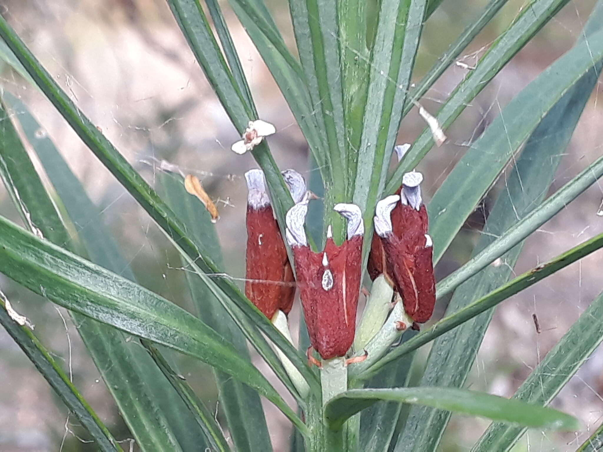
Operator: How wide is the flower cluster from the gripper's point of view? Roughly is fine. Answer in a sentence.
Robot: Measured across, the flower cluster comes to 0.02 metres.
